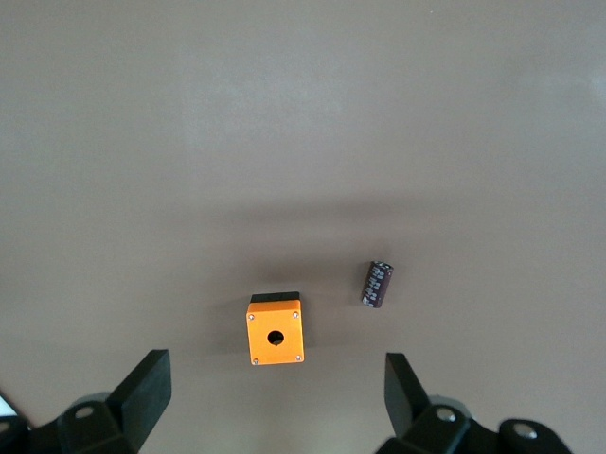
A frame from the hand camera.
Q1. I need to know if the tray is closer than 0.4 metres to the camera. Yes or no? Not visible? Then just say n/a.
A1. n/a

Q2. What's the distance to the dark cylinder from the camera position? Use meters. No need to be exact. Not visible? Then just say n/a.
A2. 0.52

